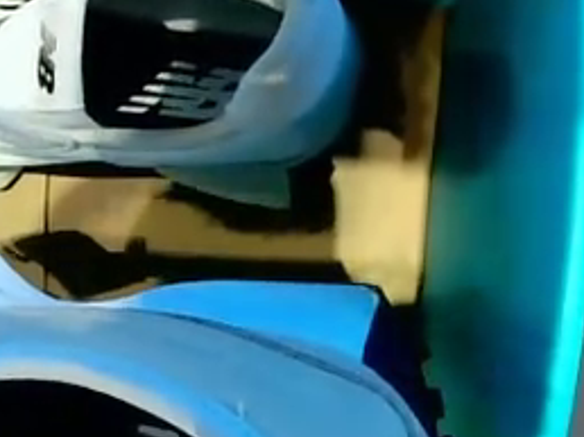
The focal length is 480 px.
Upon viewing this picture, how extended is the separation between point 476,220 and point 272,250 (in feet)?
0.353

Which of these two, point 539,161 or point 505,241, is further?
point 505,241

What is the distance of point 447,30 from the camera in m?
0.236

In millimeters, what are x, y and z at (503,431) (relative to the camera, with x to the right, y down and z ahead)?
(64, 68, 130)

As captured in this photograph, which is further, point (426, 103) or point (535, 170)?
point (426, 103)

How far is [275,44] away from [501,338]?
11.4 cm

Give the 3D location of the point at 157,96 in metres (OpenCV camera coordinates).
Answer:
(-0.061, -0.052, 0.198)

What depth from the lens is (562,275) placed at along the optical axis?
10.7 centimetres

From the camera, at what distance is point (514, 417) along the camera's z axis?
0.408 ft

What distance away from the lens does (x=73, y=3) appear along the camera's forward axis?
135mm

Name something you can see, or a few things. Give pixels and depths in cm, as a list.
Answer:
- open box (519, 164): 13.7 cm

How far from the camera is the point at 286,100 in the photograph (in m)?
0.132

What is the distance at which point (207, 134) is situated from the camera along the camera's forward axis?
0.147m

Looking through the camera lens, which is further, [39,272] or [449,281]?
[39,272]

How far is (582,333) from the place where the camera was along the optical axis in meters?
0.106

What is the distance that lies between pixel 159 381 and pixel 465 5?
21.2 centimetres

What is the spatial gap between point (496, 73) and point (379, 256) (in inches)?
4.44

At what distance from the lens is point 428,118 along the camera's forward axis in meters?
0.238
